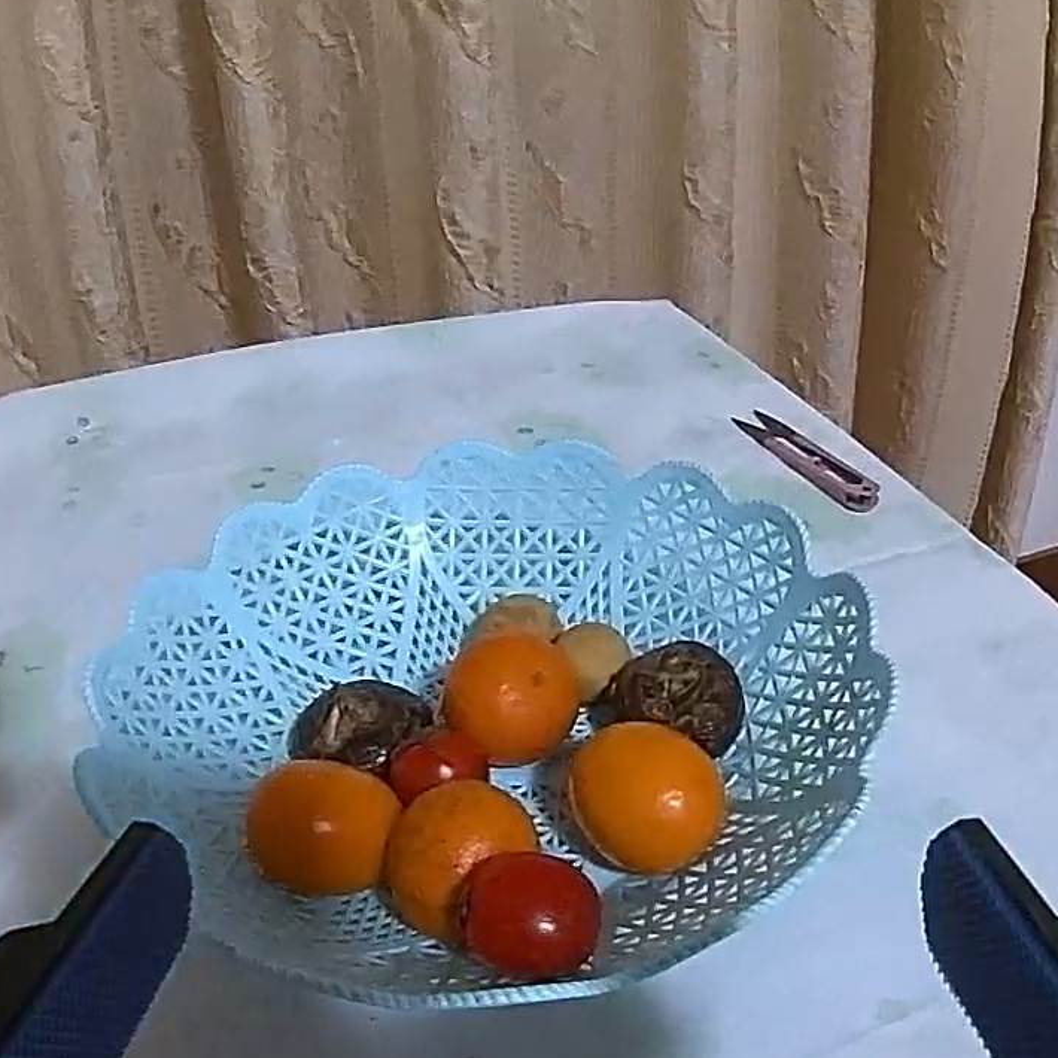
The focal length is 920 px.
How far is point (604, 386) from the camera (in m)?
0.495
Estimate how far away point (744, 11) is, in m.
0.682
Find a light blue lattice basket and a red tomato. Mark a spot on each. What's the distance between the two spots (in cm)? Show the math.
Light blue lattice basket: at (362, 577), depth ≈ 31.4 cm
Red tomato: at (528, 900), depth ≈ 18.4 cm
Gap across the image ≈ 9.0 cm
Depth gap = 31.4 − 18.4 = 13.0 cm
Distance = √(gap across the image² + depth gap²) = √(9.0² + 13.0²) = 15.8 cm
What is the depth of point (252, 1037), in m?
0.198
